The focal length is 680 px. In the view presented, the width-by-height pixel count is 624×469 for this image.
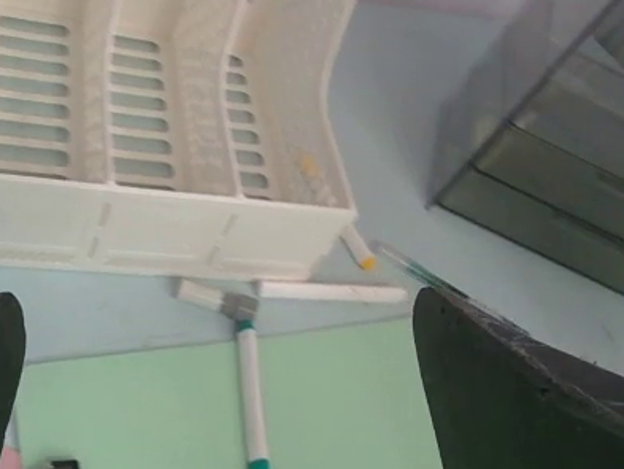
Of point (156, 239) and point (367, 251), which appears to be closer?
point (156, 239)

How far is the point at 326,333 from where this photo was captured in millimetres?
490

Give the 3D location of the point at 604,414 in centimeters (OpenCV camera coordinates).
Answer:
(3.3, 2.1, 8.4)

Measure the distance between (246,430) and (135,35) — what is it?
13.70 inches

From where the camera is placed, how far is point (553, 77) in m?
0.52

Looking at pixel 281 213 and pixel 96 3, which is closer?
pixel 281 213

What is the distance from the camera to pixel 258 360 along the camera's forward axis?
0.45 meters

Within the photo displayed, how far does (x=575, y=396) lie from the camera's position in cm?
9.0

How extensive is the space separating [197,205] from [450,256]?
262 millimetres

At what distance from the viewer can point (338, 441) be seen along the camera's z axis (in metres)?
0.45

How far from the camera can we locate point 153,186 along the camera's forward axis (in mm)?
488

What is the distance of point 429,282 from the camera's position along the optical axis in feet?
1.85

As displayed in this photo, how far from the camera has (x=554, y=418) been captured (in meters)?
0.09

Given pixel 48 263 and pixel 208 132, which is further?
pixel 208 132

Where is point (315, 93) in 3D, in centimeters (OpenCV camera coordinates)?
(0.1, -10.4, 50.2)

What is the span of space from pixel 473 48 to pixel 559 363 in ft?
2.48

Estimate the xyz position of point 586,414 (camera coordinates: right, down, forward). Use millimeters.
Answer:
(31, 21, 84)

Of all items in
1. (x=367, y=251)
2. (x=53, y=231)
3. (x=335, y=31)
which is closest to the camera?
(x=53, y=231)

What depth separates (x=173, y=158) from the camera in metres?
0.51

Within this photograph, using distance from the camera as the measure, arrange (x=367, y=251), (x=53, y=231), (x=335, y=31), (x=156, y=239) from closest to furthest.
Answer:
(x=53, y=231) < (x=156, y=239) < (x=335, y=31) < (x=367, y=251)

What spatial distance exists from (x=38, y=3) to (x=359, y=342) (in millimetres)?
365

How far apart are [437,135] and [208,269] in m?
0.30

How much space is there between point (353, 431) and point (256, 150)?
0.23 meters
